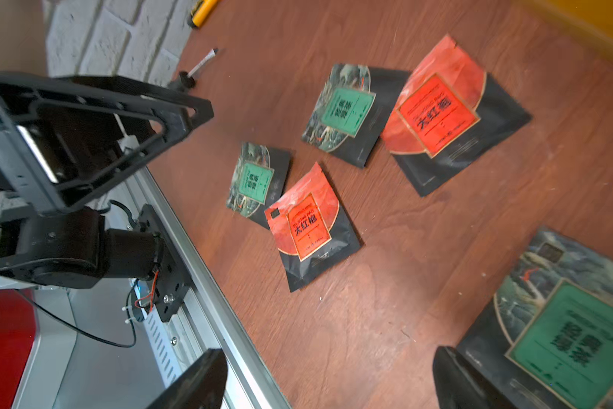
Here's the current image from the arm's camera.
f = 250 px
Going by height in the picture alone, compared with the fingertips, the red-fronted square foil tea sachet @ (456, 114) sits higher.
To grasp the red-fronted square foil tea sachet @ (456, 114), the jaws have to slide right.
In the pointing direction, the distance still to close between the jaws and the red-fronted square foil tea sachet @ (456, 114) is 13.0 cm.
